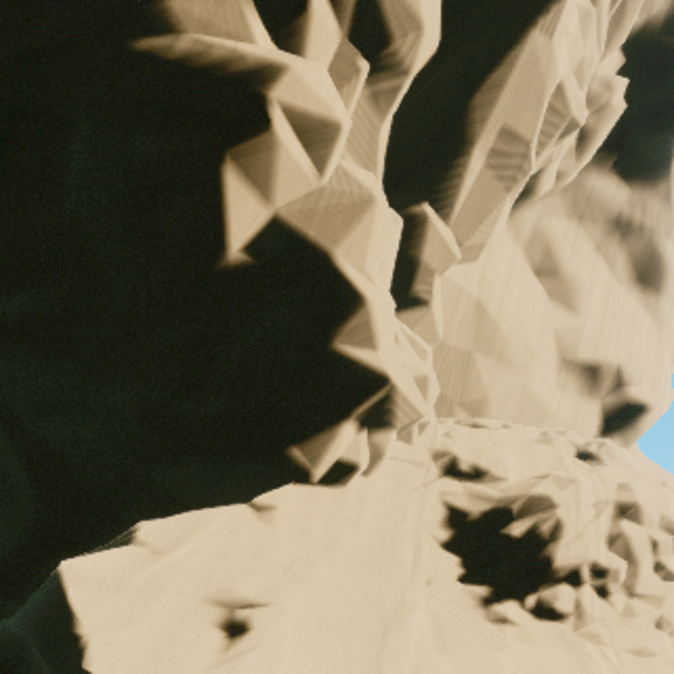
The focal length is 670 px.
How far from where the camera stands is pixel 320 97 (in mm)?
11108

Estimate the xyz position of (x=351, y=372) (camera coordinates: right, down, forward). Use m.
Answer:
(0.33, 0.66, 11.44)

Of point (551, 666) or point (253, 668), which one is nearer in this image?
point (253, 668)

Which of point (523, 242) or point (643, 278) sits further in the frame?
point (643, 278)

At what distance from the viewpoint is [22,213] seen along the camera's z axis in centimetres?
1100

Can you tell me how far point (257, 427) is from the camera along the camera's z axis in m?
11.3

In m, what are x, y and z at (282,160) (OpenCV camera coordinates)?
(-0.69, -2.57, 11.00)

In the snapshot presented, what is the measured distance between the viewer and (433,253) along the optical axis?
16904mm

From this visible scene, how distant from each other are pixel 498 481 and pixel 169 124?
8894 millimetres

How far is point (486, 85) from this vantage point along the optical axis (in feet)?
50.3

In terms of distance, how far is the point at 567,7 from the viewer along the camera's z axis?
15.3m

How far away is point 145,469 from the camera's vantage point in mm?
11705

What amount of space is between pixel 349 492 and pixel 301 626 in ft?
15.4

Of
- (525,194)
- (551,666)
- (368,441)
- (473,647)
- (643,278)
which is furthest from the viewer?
(643,278)

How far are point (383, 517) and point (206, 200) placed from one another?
5.96 metres

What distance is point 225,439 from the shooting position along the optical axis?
1131 cm

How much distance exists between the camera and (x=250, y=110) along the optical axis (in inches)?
425

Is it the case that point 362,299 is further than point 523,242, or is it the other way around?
point 523,242

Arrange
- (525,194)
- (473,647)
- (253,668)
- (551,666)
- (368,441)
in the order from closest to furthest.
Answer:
1. (253,668)
2. (551,666)
3. (473,647)
4. (368,441)
5. (525,194)

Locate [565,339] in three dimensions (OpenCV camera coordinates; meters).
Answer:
(8.16, 0.10, 22.92)

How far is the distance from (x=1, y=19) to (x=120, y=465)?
651cm

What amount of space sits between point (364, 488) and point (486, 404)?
898 cm

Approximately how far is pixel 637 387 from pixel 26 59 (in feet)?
72.2
